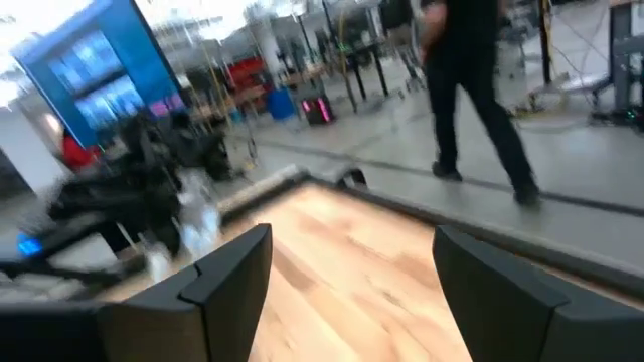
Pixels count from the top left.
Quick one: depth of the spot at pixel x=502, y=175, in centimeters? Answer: around 229.0 cm
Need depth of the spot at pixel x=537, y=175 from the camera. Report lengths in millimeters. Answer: around 2122 mm
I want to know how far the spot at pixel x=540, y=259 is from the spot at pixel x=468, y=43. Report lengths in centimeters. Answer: around 179.7 cm
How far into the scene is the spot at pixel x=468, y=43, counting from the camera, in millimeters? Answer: around 1847 mm
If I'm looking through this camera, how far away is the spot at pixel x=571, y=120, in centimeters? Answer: around 267.0 cm
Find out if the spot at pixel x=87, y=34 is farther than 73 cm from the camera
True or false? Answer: true
